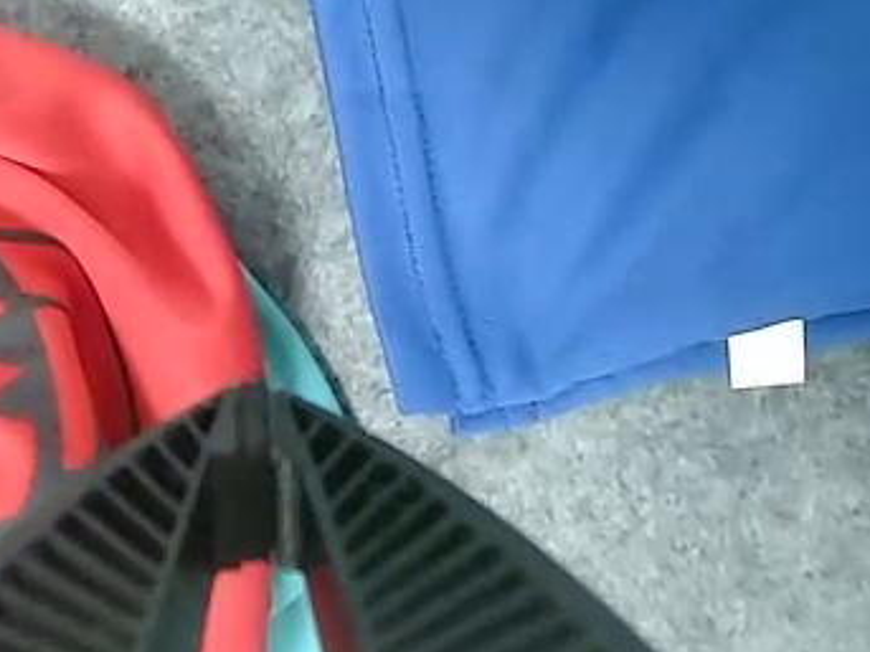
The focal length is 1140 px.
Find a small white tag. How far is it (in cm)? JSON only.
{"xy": [762, 356], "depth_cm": 23.4}
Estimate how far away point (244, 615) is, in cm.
21.8
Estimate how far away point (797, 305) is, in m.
0.231
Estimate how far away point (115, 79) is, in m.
0.230
